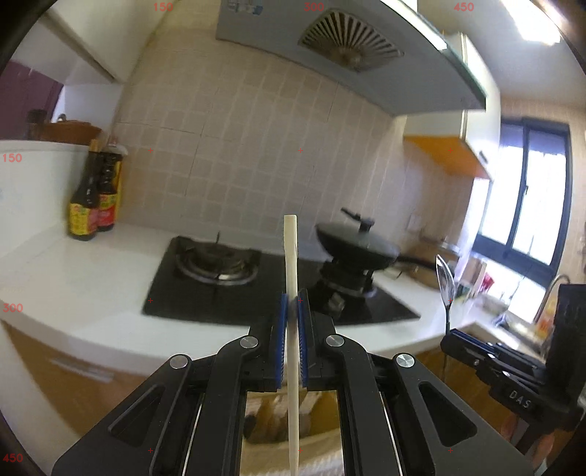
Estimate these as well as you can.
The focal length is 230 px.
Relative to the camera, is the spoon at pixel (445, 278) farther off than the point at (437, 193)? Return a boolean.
False
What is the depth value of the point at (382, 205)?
106.3cm
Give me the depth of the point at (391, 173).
102.1cm
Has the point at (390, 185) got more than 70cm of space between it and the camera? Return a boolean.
True
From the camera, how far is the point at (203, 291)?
43.8cm
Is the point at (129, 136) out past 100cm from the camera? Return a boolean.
False
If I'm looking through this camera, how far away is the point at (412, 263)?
52.7cm
